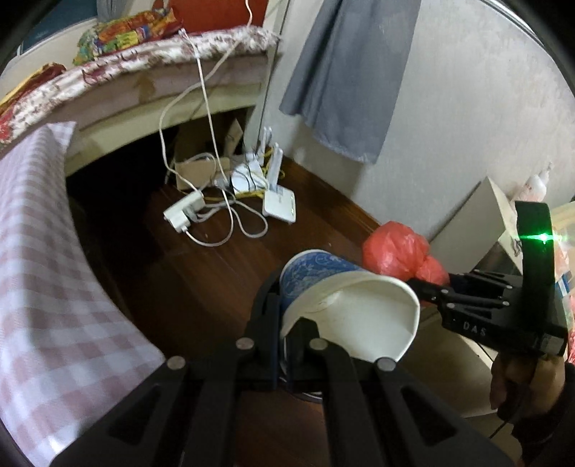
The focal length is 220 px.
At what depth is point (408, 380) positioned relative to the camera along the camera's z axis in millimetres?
54

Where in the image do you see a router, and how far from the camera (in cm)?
[280, 205], 71.0 cm

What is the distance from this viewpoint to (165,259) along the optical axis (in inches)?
21.77

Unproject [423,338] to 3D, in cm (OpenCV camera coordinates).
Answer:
(27.8, 18.3, 33.7)

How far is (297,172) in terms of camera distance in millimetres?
825

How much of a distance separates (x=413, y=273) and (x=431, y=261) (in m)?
0.030

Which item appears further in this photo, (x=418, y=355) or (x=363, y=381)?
(x=418, y=355)

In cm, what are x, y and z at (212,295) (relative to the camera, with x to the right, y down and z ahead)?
(-17.3, 12.8, 52.8)

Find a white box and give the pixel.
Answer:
(474, 223)

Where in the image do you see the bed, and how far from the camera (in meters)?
(173,72), 0.371 meters

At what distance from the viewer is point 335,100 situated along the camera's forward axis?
395 mm

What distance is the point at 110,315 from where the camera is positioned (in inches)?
5.11

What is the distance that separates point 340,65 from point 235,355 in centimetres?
51.8

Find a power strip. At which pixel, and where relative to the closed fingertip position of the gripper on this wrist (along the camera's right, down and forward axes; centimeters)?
(183,216), offset (-28.4, -12.0, 46.3)

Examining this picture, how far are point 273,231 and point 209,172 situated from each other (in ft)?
0.977

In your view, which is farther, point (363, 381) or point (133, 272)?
point (133, 272)

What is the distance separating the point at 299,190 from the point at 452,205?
0.552 m

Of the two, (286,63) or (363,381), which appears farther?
(286,63)

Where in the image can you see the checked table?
(43, 287)

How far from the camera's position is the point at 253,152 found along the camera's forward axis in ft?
2.921

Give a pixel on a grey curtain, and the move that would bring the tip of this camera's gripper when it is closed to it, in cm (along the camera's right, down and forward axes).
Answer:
(352, 72), offset (14.7, -38.9, 19.9)

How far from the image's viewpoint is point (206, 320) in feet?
1.601

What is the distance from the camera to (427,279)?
17.9 centimetres
